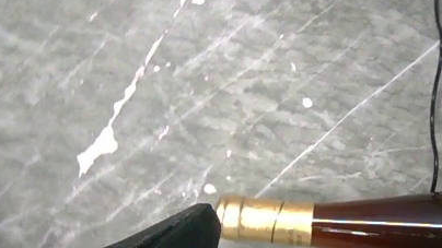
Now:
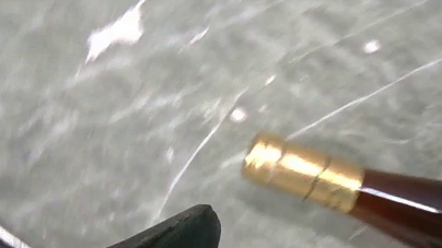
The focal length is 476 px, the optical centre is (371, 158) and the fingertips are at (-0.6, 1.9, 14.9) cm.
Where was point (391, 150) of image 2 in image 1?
[348, 184]
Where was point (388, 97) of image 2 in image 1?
[334, 140]
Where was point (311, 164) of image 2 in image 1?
[267, 209]
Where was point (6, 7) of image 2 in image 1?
[10, 153]
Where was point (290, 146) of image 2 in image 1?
[252, 200]
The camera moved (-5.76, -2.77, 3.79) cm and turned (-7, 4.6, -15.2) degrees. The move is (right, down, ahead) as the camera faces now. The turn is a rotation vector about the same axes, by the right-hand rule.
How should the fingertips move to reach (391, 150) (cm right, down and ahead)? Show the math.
Match in image 1: (348, 184)
Lens distortion: small
With the camera's turn undone = (348, 184) rotated by (7, -4.6, 15.2) degrees = (311, 114)
Shift in x = 311 − 391 = -80 px
Pixels from centre = 311 − 371 = -60 px
Depth = (focal length × move right − pixels from centre × move ahead) / shift = (476 × (-5.76) − (-60) × 3.79) / (-80) = (-2741.76 − (-227.4)) / (-80) = -2514.36 / (-80) = 31.4 cm
Right of the camera = (x − centre x) × depth / focal length = (391 − 371) × 31.4 / 476 = 1.3 cm
Down from the camera = (y − centre y) × depth / focal length = (150 − 158) × 31.4 / 476 = -0.5 cm
Offset = (right, down, depth) − fingertips = (1.3, -0.5, 31.4) − (-0.6, 1.9, 14.9) = (1.9, -2.4, 16.5) cm
Would the fingertips close on that exact spot? no
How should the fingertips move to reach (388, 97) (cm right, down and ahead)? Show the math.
Match in image 1: (334, 140)
Lens distortion: small
With the camera's turn undone = (334, 140) rotated by (7, -4.6, 15.2) degrees = (309, 67)
Shift in x = 309 − 388 = -79 px
Pixels from centre = 309 − 371 = -62 px
Depth = (focal length × move right − pixels from centre × move ahead) / shift = (476 × (-5.76) − (-62) × 3.79) / (-79) = (-2741.76 − (-234.98)) / (-79) = -2506.78 / (-79) = 31.7 cm
Right of the camera = (x − centre x) × depth / focal length = (388 − 371) × 31.7 / 476 = 1.1 cm
Down from the camera = (y − centre y) × depth / focal length = (97 − 158) × 31.7 / 476 = -4.1 cm
Offset = (right, down, depth) − fingertips = (1.1, -4.1, 31.7) − (-0.6, 1.9, 14.9) = (1.7, -6.0, 16.8) cm
Would the fingertips close on that exact spot? no
